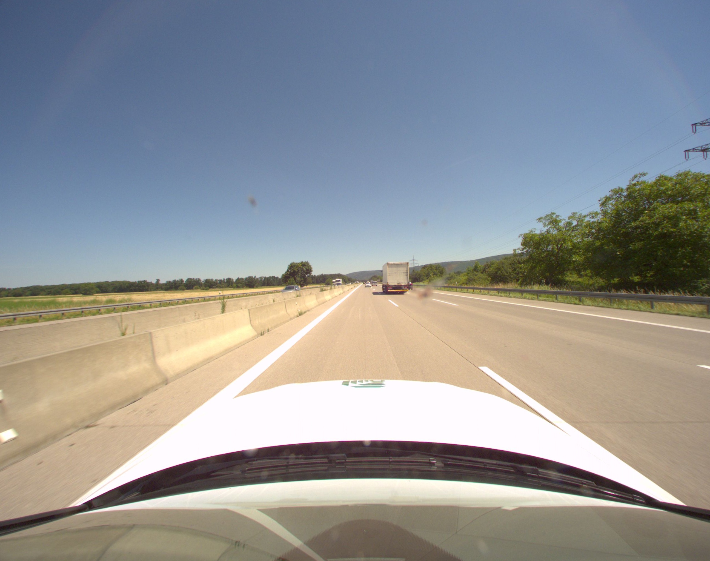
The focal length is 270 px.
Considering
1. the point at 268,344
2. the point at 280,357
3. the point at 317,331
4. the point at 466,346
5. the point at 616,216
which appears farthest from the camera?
the point at 616,216

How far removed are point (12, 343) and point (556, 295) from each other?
2764cm

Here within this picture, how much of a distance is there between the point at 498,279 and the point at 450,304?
3260cm

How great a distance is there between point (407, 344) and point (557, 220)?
1165 inches

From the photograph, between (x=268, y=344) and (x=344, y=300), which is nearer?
(x=268, y=344)

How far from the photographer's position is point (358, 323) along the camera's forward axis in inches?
387

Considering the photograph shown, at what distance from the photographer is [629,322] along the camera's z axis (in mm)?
9044

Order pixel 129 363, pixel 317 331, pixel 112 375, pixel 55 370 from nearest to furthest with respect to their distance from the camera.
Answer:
pixel 55 370 < pixel 112 375 < pixel 129 363 < pixel 317 331

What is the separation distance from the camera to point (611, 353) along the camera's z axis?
5.34 metres

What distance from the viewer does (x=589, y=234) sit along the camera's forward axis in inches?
964

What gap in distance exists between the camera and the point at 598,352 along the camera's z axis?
539cm

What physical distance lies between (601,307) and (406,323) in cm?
1150

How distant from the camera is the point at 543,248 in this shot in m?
30.9

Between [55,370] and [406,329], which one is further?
[406,329]

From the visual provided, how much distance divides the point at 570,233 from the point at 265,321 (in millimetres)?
31628

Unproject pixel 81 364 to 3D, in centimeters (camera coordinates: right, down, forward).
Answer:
(-326, 99, 311)

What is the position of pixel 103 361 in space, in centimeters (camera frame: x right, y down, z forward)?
(-326, 104, 338)

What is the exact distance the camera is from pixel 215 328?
5949 mm

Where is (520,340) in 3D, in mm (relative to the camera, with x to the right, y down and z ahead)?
(3967, 1513, 6580)

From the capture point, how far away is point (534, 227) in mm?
33028

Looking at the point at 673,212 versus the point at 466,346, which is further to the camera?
the point at 673,212

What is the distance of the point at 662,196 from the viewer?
1999cm

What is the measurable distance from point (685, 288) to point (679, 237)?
10.8ft
